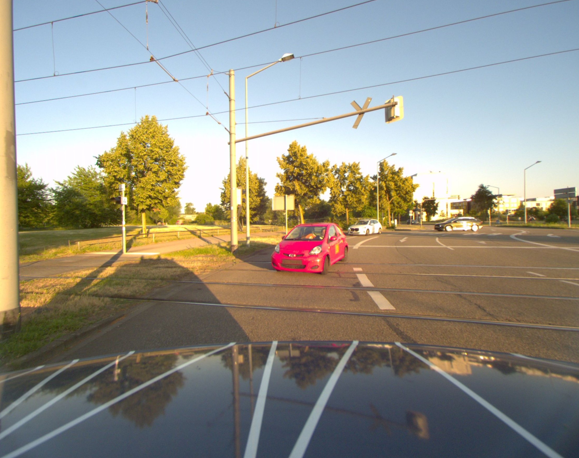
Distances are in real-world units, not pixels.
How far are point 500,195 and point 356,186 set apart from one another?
57688 millimetres

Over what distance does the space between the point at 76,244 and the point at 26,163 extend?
35.7 metres

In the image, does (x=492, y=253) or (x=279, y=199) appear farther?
(x=279, y=199)

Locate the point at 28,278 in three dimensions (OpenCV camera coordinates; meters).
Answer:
(-8.40, 1.58, 7.22)

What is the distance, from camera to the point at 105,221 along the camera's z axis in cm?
4083

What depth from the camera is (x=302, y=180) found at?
75.4 feet

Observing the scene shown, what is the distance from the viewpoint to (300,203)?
78.2ft

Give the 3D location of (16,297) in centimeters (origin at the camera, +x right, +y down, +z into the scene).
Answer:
(-655, 165, 538)

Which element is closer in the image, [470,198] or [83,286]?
[83,286]

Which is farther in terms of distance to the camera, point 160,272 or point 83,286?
point 160,272

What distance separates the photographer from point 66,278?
283 inches

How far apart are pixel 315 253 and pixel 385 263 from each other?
3.55 metres

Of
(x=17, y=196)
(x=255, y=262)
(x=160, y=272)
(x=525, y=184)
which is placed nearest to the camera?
(x=160, y=272)

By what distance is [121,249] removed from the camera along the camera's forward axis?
45.6 feet

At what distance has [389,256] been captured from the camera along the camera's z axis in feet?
35.0

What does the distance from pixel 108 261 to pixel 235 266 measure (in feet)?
20.8

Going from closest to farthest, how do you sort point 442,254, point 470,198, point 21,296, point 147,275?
point 21,296 → point 147,275 → point 442,254 → point 470,198

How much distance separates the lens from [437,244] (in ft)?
47.9

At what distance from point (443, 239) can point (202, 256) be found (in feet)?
54.6

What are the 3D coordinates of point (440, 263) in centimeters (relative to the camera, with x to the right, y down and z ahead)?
(536, 121, 889)

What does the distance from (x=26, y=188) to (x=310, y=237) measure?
1770 inches

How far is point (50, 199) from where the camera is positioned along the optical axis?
3460 centimetres

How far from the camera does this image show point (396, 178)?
35250mm
